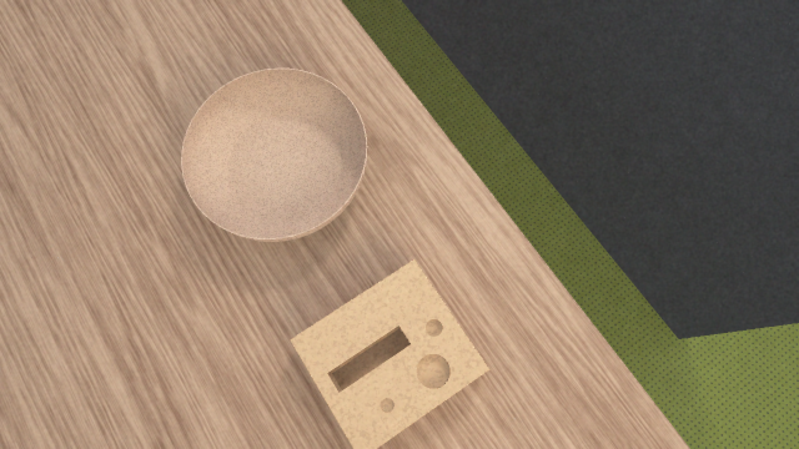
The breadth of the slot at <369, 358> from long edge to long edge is 1.8 centimeters.
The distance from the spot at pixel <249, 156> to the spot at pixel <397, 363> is 24.3 centimeters.
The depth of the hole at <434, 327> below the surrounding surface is 0.4 centimeters.
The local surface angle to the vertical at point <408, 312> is 90 deg.
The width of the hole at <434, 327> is 1.4 centimeters.
